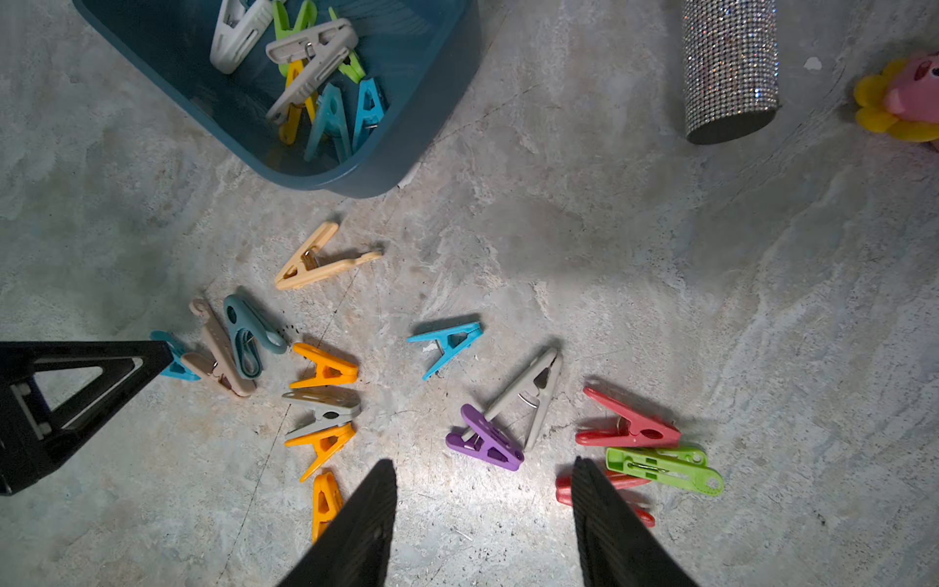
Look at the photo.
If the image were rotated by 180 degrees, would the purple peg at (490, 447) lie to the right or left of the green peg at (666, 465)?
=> right
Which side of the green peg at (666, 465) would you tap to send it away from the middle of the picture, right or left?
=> left
